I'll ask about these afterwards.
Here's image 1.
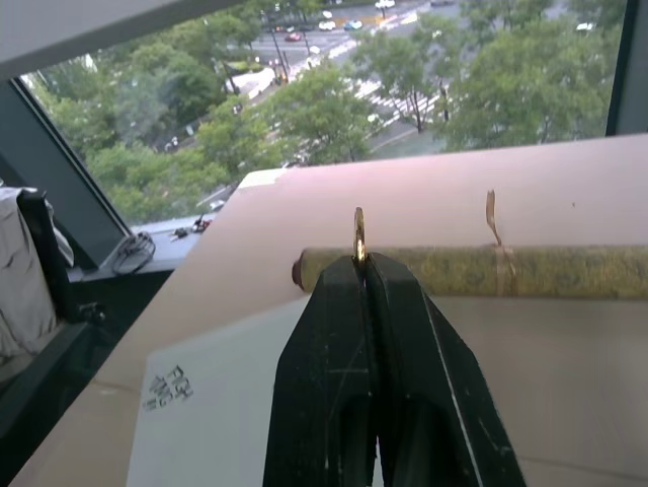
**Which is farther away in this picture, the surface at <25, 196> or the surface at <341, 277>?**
the surface at <25, 196>

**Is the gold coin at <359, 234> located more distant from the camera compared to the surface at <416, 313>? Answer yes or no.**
yes

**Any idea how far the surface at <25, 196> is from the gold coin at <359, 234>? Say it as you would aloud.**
ninety-three centimetres

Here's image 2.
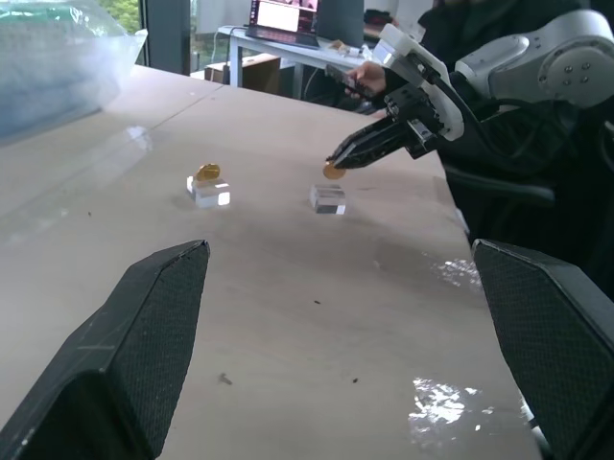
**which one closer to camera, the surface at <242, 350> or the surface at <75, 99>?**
the surface at <242, 350>

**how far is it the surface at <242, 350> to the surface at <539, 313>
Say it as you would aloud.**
seventeen centimetres

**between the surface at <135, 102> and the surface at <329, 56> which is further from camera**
the surface at <329, 56>

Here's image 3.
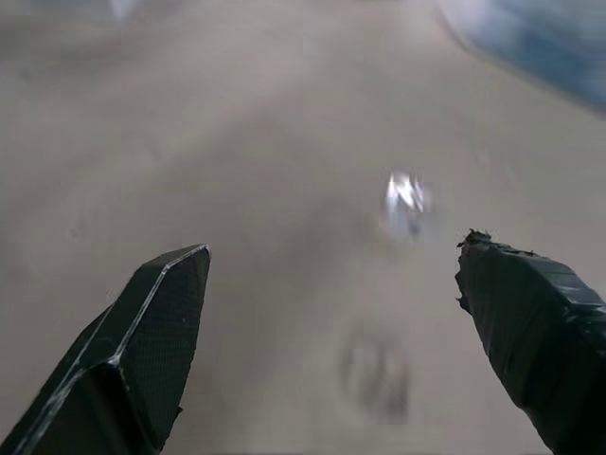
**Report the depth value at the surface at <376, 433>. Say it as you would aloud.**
eighteen centimetres

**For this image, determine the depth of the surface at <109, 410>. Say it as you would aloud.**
six centimetres

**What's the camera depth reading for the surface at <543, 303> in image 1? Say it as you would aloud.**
thirty-two centimetres

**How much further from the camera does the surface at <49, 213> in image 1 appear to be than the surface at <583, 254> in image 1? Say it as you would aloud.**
fifty-three centimetres

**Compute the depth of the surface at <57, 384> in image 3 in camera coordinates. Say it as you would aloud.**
six centimetres

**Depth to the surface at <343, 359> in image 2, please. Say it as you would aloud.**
twenty-three centimetres

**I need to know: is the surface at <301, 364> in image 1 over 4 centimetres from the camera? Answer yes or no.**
yes

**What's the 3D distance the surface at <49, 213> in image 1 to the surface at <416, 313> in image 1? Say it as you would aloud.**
ninety-six centimetres

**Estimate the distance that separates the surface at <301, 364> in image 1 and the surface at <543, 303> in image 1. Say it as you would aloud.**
thirty-three centimetres

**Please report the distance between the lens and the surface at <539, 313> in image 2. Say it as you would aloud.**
seven centimetres

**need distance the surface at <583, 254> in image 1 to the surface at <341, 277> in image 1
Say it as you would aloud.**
thirty centimetres

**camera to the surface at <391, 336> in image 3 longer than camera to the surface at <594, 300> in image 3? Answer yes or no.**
yes

